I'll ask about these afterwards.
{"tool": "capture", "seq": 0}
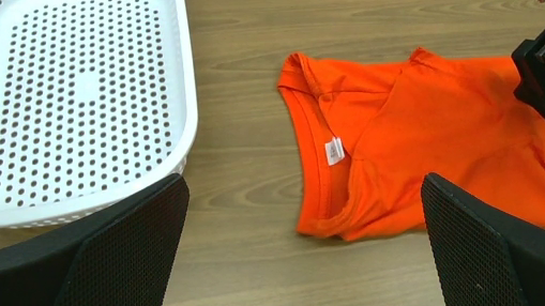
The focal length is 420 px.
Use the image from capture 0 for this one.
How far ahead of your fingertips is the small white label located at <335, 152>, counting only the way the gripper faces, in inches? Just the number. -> 7.1
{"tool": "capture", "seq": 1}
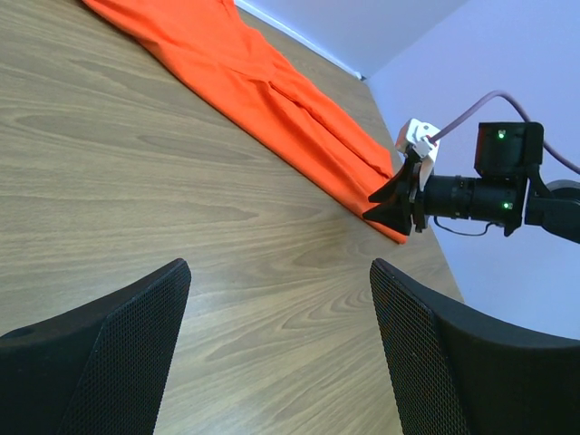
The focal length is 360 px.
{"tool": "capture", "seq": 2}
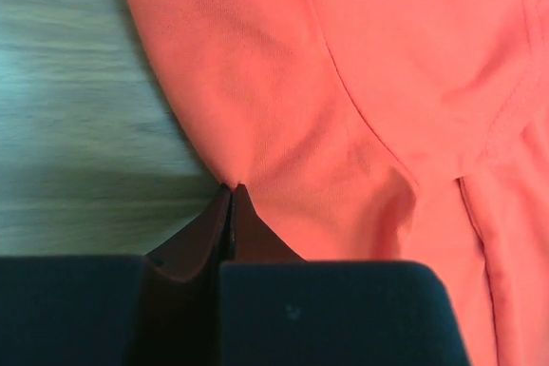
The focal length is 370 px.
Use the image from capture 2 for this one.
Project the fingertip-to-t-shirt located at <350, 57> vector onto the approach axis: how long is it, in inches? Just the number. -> 2.0
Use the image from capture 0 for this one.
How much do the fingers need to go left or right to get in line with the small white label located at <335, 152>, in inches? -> right: 0.9
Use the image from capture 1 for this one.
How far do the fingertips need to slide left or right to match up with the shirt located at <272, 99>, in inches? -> left: 0.9
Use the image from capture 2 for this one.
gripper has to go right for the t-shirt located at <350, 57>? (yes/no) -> yes
